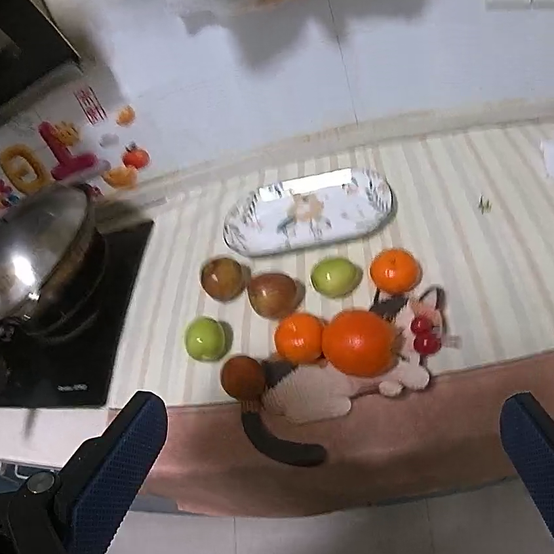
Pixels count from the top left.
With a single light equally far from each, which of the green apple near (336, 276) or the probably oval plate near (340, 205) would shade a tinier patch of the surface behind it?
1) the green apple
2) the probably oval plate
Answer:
1
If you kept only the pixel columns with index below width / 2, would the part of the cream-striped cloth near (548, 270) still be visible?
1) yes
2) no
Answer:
2
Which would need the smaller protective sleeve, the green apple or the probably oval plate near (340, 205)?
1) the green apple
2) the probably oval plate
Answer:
1
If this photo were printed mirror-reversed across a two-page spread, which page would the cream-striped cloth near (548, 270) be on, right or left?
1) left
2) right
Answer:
1
